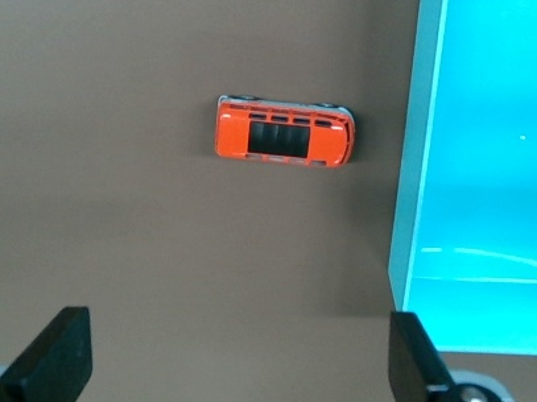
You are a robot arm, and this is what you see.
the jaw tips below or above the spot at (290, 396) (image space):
above
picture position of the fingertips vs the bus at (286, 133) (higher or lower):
lower
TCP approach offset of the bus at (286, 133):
27 cm
